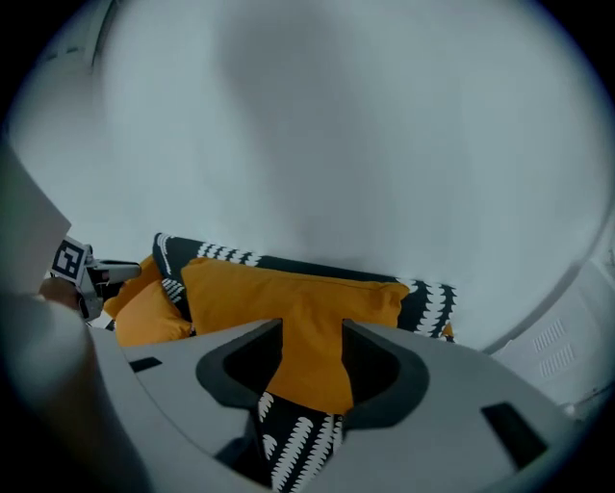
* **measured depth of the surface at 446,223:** 18.0 cm.
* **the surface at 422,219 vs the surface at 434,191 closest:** The surface at 434,191.
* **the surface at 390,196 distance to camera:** 19.8 cm.
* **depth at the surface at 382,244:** 25.0 cm.
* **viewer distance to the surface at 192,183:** 34.1 cm.
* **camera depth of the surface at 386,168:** 17.7 cm.
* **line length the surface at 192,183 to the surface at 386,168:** 47.8 cm.
